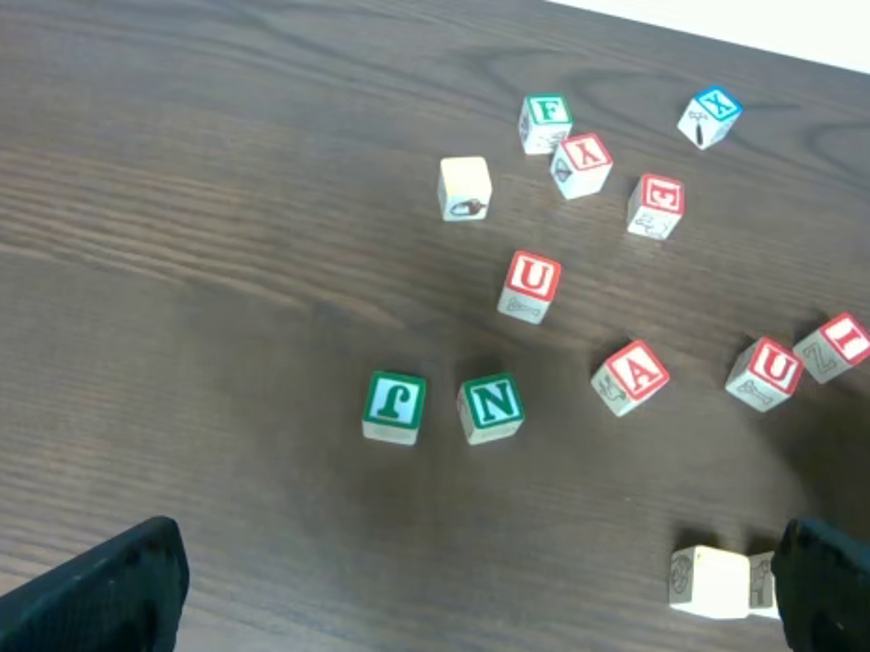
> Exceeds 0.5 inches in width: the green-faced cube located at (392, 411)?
Yes
